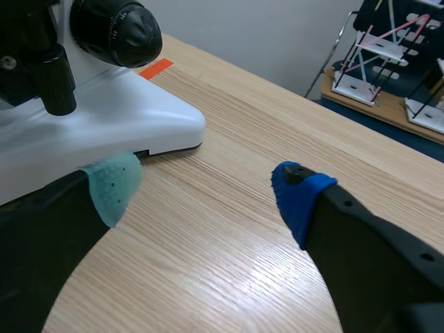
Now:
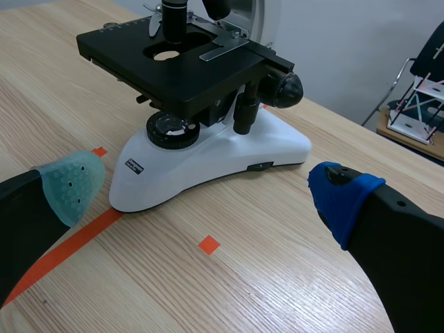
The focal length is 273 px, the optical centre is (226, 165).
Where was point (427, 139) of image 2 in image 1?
[372, 101]
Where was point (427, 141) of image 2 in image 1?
[372, 102]
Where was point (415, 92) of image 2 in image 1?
[358, 49]
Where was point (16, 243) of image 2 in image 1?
on the gripper
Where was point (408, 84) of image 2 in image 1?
[351, 41]
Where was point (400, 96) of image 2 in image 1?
[344, 55]
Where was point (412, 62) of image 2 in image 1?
[355, 15]
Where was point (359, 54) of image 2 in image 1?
[300, 9]
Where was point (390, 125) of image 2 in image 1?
[334, 88]
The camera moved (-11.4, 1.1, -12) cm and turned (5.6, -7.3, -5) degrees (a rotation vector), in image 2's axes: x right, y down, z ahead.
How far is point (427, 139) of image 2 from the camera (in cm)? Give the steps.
Match in image 1: (372, 101)
Lens distortion: small
Corrected for the turn = (372, 101) rotated by (-5.6, 7.3, 5) degrees = (422, 140)
Shift in x = 422 - 427 = -5 px, too small to triangulate
Depth ≈ 100.8 cm
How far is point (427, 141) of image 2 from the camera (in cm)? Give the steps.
Match in image 1: (372, 102)
Lens distortion: small
Corrected for the turn = (372, 102) rotated by (-5.6, 7.3, 5) degrees = (422, 141)
Shift in x = 422 - 427 = -5 px, too small to triangulate
Depth ≈ 100.4 cm
